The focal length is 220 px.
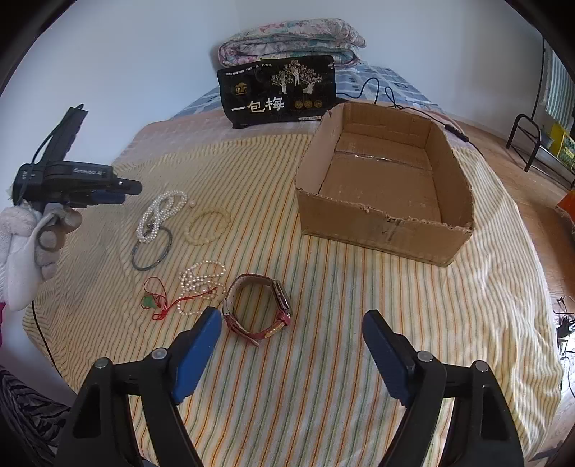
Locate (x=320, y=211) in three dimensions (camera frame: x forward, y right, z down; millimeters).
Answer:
(181, 25, -33)

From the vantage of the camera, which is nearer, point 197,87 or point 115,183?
point 115,183

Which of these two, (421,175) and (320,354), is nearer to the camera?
(320,354)

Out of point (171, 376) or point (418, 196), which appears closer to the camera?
point (171, 376)

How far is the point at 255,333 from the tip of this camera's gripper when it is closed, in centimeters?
5.1

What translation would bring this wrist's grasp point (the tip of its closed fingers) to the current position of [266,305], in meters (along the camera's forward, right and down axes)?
(0.064, -0.022, 0.013)

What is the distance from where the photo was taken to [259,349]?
0.558 ft

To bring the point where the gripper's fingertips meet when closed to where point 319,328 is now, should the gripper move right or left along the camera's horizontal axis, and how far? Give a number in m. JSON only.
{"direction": "right", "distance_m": 0.023}

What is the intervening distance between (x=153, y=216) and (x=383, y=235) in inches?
12.04

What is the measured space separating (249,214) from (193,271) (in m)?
0.094

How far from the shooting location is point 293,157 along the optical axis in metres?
0.316

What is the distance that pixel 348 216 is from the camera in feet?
0.561

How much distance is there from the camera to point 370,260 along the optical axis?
0.670ft

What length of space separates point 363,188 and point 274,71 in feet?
0.984

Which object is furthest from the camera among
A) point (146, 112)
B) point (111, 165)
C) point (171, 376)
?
point (146, 112)

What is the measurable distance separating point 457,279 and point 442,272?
0.019 meters

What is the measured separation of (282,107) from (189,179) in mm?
233

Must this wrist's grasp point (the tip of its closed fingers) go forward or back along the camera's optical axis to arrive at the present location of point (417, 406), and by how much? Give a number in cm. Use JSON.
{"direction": "back", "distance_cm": 8.4}

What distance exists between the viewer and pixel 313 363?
159mm

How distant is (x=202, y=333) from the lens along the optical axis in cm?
8.4

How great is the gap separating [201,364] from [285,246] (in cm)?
15.7

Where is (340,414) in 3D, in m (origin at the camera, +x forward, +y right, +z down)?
(0.132, 0.039, 0.126)

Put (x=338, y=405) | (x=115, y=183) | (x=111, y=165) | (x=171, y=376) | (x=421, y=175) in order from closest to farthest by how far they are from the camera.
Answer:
(x=171, y=376) → (x=338, y=405) → (x=115, y=183) → (x=421, y=175) → (x=111, y=165)

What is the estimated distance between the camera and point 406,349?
0.072 m

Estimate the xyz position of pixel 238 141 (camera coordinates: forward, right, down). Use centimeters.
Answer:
(36.4, -9.5, -20.0)

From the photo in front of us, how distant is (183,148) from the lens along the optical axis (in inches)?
15.78

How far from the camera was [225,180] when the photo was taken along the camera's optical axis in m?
0.304
